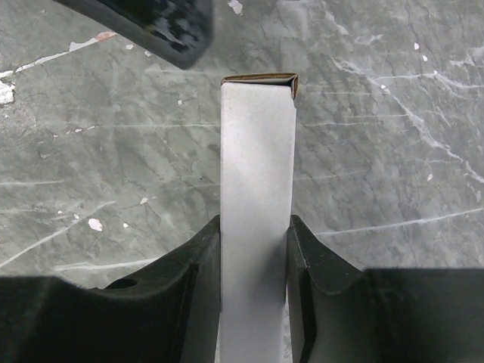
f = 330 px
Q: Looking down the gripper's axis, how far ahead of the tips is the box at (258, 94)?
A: 1.1 cm.
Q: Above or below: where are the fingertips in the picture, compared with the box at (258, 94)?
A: Below.
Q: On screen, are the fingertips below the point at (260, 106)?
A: Yes.
